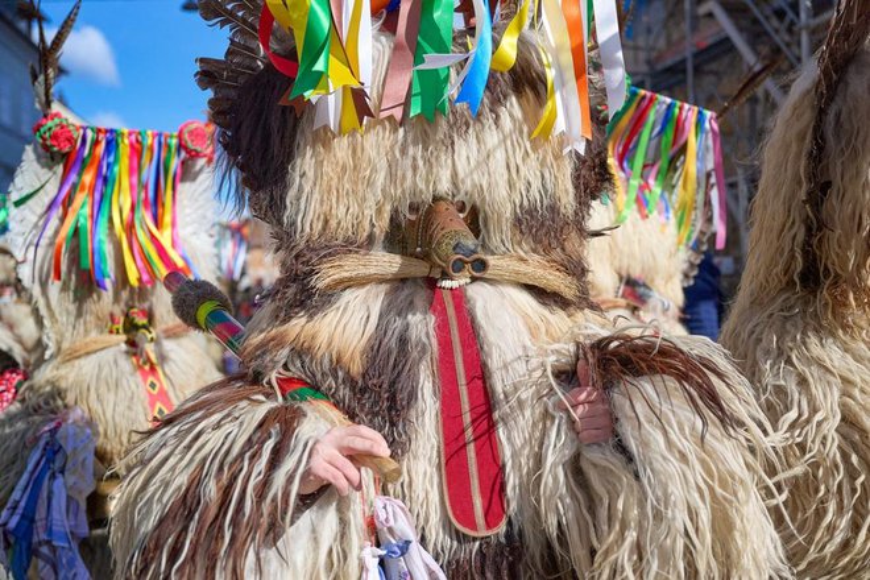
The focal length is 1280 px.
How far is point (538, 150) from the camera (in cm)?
164.7
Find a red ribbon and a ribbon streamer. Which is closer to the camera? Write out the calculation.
Red ribbon: pixel (465, 423), depth ≈ 159.6 cm
Ribbon streamer: pixel (119, 206), depth ≈ 238.6 cm
Comparison: 159.6 < 238.6
Closer: red ribbon
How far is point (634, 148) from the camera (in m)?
2.88
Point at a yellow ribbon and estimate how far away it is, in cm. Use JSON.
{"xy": [688, 179], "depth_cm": 288.9}
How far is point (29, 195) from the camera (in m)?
2.37
